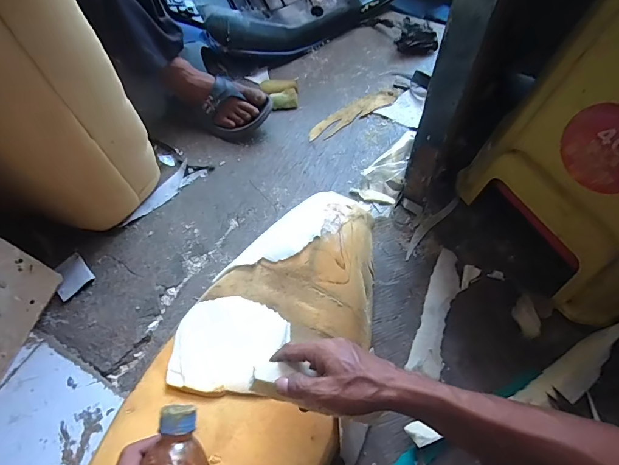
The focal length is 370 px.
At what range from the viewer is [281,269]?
59.4 cm

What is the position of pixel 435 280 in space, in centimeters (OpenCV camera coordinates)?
(22.6, 8.7, 67.1)

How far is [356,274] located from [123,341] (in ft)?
1.381

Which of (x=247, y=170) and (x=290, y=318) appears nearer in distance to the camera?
(x=290, y=318)

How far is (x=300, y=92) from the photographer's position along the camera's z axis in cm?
92.9

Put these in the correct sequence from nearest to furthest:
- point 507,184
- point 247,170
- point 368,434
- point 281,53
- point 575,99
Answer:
point 575,99 < point 368,434 < point 507,184 < point 247,170 < point 281,53

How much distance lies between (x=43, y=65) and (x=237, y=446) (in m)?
0.546

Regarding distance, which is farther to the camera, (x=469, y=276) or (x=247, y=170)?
(x=247, y=170)

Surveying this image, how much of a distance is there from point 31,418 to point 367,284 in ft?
1.862

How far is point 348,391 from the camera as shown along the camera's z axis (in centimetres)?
35.8

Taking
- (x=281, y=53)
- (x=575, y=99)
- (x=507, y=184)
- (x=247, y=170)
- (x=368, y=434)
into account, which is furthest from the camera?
(x=281, y=53)

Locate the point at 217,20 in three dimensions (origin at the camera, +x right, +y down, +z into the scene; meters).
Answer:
(-0.215, -0.496, 0.877)

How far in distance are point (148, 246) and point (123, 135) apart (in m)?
0.215

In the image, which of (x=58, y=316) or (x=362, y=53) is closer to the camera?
(x=58, y=316)

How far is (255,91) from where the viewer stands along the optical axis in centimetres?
82.2

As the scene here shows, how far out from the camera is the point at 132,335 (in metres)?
0.656

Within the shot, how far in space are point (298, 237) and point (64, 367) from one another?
1.458 ft

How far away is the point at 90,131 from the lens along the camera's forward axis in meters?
0.580

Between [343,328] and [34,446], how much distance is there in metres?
0.495

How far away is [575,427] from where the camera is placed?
12.13 inches

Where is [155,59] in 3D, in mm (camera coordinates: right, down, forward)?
(-304, -340, 736)

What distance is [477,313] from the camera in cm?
64.2

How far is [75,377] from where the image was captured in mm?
611
